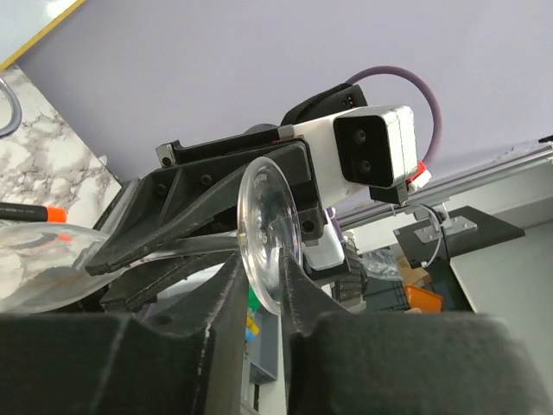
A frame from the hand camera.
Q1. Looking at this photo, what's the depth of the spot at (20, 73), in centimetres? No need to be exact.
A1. 58 centimetres

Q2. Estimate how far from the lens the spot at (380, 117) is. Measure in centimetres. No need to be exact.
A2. 17 centimetres

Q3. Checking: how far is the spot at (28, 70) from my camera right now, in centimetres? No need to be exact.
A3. 62 centimetres

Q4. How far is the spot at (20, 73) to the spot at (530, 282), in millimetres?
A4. 3034 millimetres

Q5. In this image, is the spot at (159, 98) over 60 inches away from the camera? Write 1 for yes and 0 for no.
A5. 0

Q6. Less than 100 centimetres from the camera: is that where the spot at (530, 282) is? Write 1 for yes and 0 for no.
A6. 0

